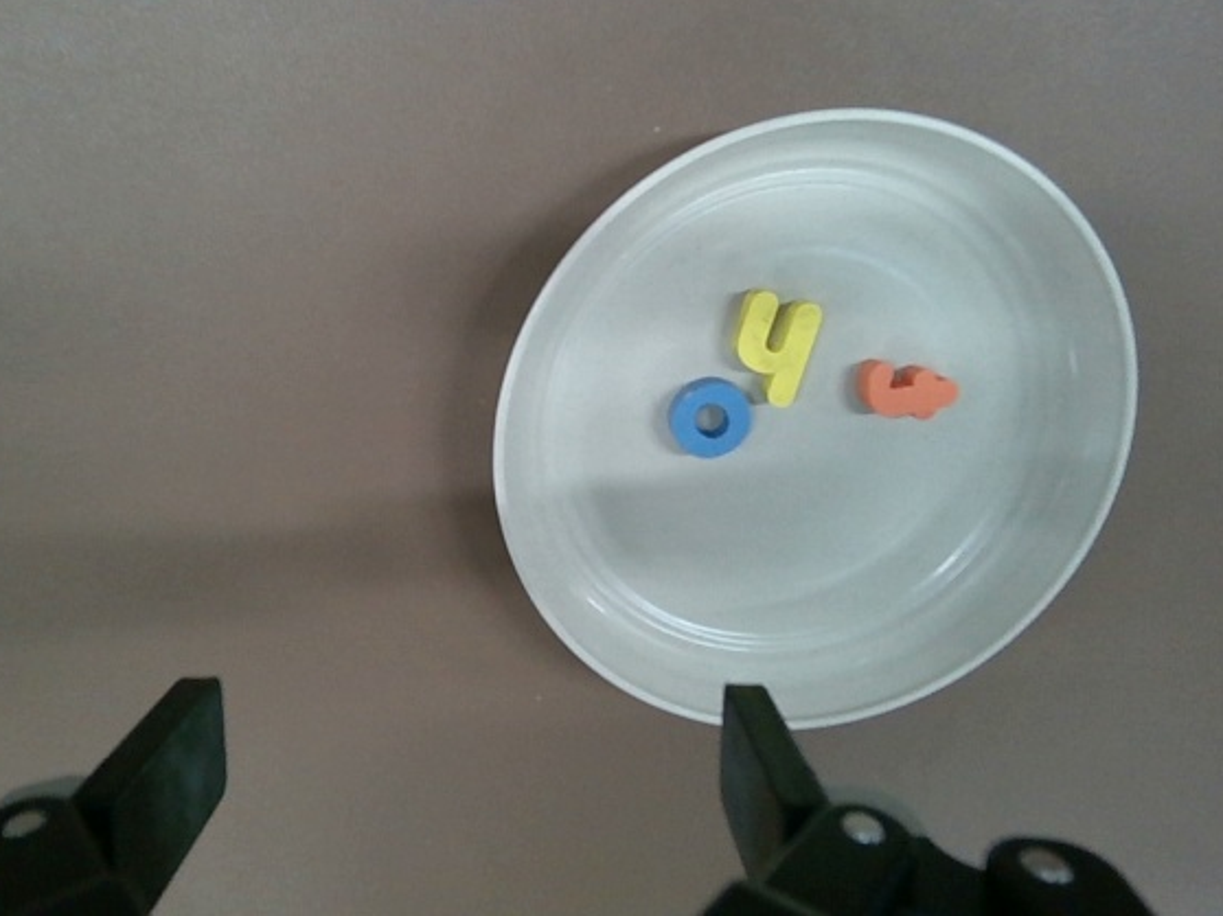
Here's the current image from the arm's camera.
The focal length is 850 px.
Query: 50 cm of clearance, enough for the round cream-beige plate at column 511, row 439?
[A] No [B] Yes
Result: B
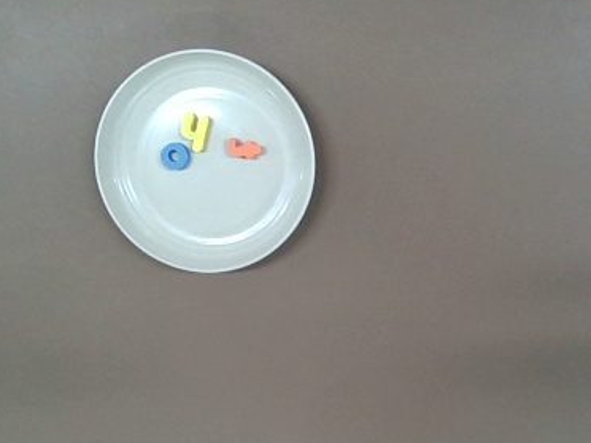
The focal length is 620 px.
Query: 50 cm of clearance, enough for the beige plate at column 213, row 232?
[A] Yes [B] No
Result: A
